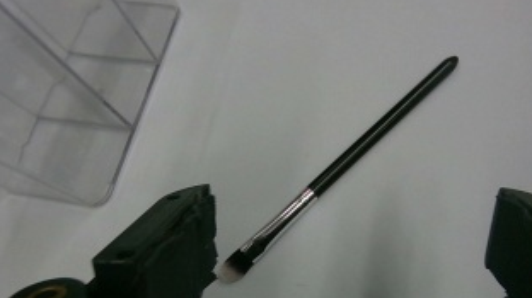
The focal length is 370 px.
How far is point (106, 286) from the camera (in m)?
0.067
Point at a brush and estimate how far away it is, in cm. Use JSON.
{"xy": [340, 167], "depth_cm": 17.1}
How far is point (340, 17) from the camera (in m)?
0.207
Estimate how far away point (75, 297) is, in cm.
6.4
